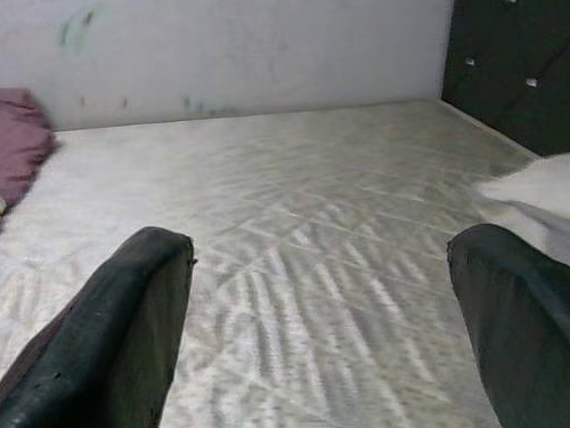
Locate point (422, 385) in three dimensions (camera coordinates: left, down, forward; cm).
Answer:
(-16.9, 21.1, 57.1)

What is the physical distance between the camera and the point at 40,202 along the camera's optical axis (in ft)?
3.271

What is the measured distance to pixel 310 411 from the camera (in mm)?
542

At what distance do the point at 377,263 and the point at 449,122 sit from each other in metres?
0.742

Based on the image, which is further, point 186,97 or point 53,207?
point 186,97

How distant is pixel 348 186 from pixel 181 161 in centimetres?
42.4

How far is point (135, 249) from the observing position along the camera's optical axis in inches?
3.34

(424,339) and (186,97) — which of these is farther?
(186,97)

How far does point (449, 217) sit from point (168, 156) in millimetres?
698

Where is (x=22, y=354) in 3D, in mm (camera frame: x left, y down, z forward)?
(35, 19, 62)

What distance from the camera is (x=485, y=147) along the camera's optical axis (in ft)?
3.925

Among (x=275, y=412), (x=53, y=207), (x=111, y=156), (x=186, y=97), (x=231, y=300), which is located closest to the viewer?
(x=275, y=412)

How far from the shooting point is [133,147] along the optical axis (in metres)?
1.247

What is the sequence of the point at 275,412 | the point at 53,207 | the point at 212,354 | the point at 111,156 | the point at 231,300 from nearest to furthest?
the point at 275,412 < the point at 212,354 < the point at 231,300 < the point at 53,207 < the point at 111,156

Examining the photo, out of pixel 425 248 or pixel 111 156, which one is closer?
pixel 425 248

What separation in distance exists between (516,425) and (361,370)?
21.37 inches

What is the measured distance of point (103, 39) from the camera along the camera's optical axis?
1296mm

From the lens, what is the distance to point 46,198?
1.016 meters

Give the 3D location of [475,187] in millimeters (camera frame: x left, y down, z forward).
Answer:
(-356, -49, 863)

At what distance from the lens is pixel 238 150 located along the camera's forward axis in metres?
1.218

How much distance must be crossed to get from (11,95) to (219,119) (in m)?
0.565

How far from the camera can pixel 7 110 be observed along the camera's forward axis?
4.040 ft

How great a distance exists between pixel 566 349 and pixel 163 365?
66mm
